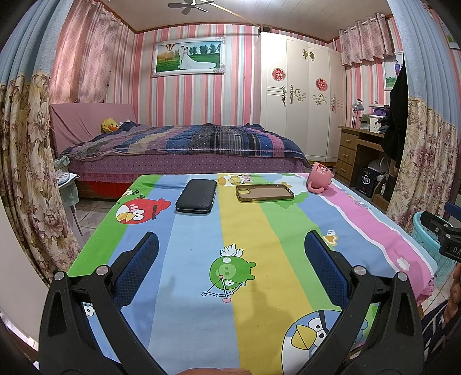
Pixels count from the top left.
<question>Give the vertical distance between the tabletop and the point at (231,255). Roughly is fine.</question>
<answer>It's 0 mm up.</answer>
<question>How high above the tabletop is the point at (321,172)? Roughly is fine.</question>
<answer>Its height is 57 mm.</answer>
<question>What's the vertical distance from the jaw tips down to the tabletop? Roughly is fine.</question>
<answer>The tips are 122 mm up.</answer>
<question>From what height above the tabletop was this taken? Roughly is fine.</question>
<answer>It's 204 mm up.</answer>
